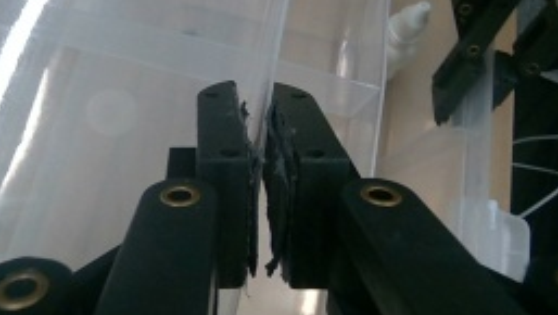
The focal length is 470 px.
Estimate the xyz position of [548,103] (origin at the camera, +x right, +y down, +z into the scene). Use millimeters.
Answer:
(218, -45, 414)

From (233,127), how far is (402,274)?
0.047m

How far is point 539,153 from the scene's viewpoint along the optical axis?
384 mm

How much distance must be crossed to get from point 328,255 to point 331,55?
0.856ft

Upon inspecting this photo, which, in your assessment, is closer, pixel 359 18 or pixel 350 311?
pixel 350 311

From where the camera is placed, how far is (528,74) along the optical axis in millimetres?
234

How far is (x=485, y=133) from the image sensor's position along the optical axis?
0.229 meters

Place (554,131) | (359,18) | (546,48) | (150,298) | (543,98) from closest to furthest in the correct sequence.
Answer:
(150,298)
(546,48)
(359,18)
(554,131)
(543,98)

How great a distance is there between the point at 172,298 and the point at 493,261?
0.729ft

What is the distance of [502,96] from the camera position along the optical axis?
239mm

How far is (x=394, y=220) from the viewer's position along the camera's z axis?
2.88 inches

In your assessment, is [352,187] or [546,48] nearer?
[352,187]

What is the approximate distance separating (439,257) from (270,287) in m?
0.233

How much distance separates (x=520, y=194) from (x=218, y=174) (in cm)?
34.5

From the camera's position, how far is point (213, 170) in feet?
0.276

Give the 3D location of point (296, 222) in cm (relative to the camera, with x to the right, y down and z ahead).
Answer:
(0.3, 1.2, 8.8)

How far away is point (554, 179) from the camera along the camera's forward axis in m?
0.366

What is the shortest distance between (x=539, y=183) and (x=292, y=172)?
1.109ft

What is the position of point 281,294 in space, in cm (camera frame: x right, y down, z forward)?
(0.0, 8.1, 28.9)

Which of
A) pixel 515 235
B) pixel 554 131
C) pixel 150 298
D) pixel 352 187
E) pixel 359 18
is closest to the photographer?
pixel 150 298

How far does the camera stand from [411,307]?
5.7cm

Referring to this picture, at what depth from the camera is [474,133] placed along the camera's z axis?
23.1 centimetres

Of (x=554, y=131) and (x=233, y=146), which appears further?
(x=554, y=131)
